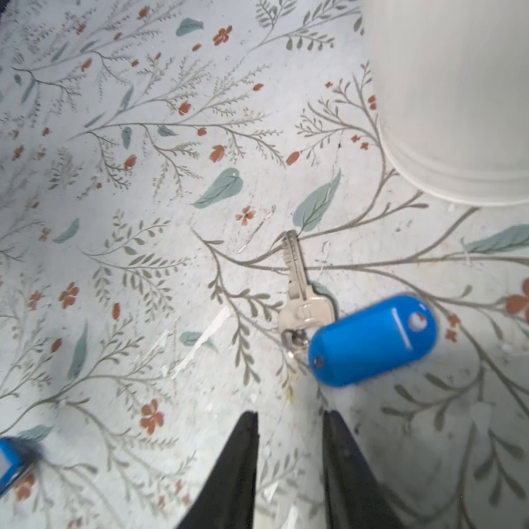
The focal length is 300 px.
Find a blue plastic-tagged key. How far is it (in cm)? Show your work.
Pixel: (386, 337)
Endpoints: (310, 364), (434, 317)
Size in pixels = sqrt((434 - 310)^2 + (364 - 317)^2) = 133 px
Actual size ≈ 4.9 cm
Distance from the camera = focal length * actual size / size in pixels = 300 * 4.9 / 133 = 11.1 cm
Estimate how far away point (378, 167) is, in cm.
13.6
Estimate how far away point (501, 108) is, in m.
0.076
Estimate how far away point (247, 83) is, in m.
0.190
